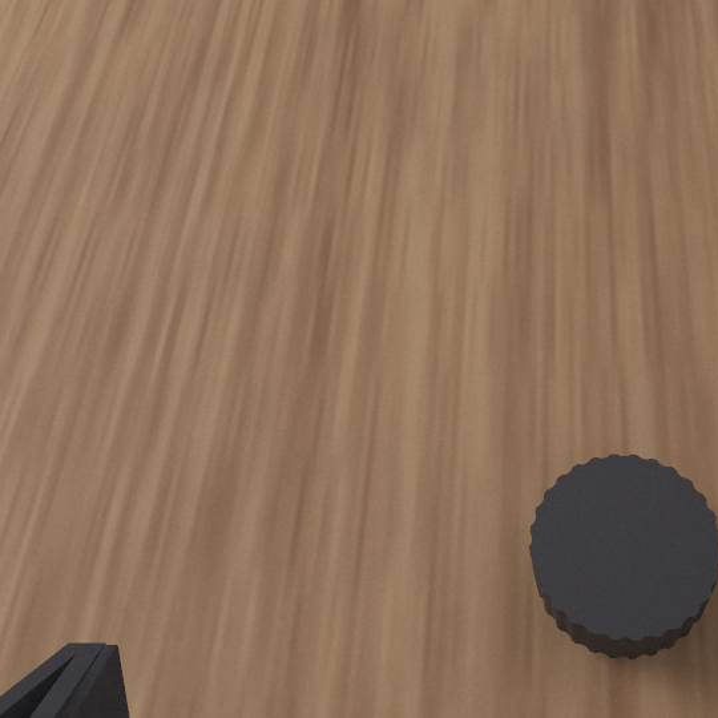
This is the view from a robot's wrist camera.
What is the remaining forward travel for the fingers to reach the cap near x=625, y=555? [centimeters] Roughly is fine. 6
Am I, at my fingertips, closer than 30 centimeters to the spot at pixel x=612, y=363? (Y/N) Y.
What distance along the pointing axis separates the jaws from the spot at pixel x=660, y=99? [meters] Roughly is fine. 0.17
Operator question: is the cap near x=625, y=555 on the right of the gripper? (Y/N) Y.
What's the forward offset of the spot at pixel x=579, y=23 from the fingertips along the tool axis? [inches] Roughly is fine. 8
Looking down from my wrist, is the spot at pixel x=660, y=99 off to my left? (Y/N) N.
